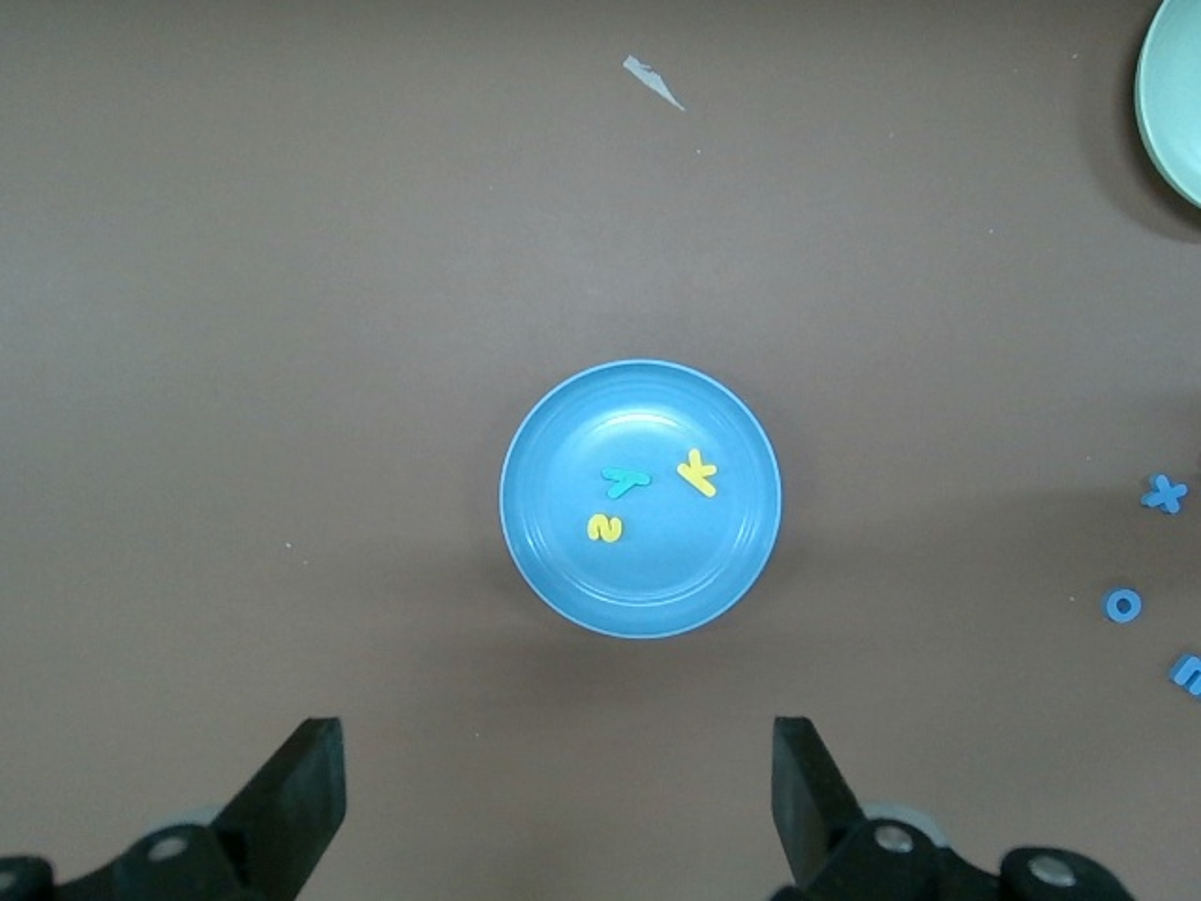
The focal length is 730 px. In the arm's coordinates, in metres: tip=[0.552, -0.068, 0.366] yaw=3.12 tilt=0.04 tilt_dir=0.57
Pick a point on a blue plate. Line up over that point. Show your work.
Blue plate: at (640, 539)
Where the gripper would land: (609, 489)
Error right in the image ~ 0.023 m
Error up in the image ~ -0.038 m
Image right, in the arm's axes = (cos(yaw), sin(yaw)) = (cos(3.12), sin(3.12)) = (-1.000, 0.022)
Image up, in the arm's axes = (-sin(yaw), cos(yaw)) = (-0.022, -1.000)
Move = error right * image right + error up * image up = 0.023 * (-1.000, 0.022) + (-0.038) * (-0.022, -1.000) = (-0.022, 0.039) m
Goal = tip + move = (0.552, -0.068) + (-0.022, 0.039) = (0.530, -0.029) m
Length of the move = sqrt((-0.022)**2 + 0.039**2) = 0.045 m
Lined up before the move (within 0.02 m)? 0.045 >= 0.02, so no
